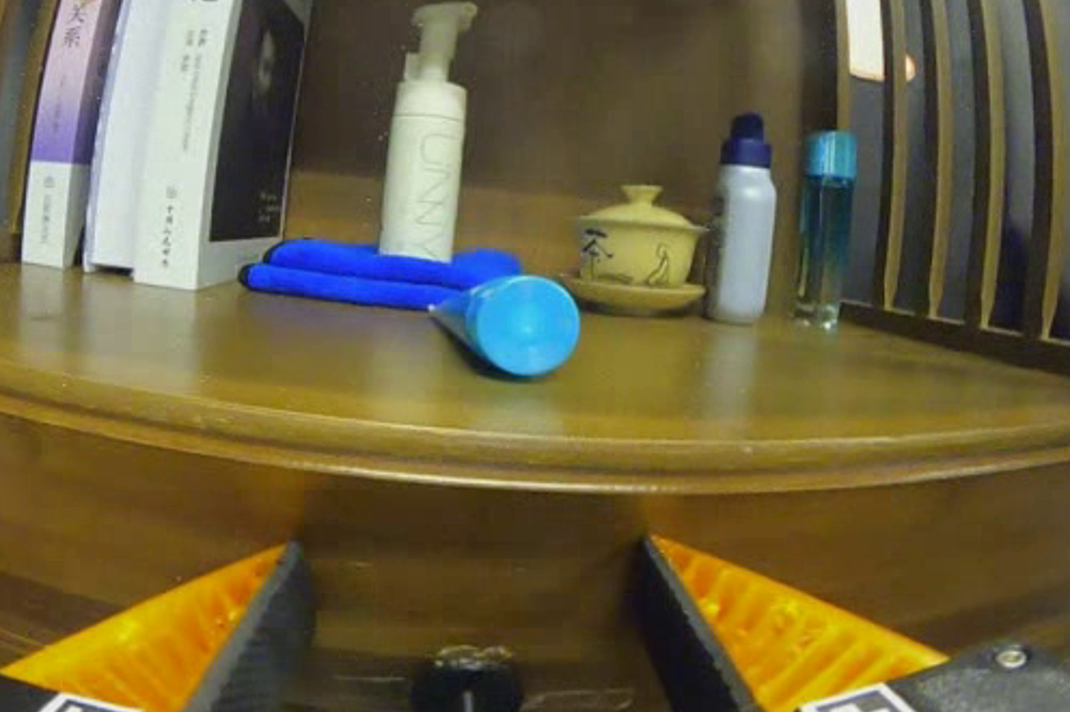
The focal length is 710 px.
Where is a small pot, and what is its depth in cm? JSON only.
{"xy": [639, 238], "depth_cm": 37.9}
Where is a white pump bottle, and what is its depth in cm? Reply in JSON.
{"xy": [428, 98], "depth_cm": 38.6}
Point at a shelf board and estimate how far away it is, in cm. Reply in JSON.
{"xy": [782, 406], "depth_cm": 19.5}
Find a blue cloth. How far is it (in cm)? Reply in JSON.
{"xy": [313, 255], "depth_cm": 35.4}
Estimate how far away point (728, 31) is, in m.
0.488
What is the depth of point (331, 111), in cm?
48.7
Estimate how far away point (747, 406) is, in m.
0.194
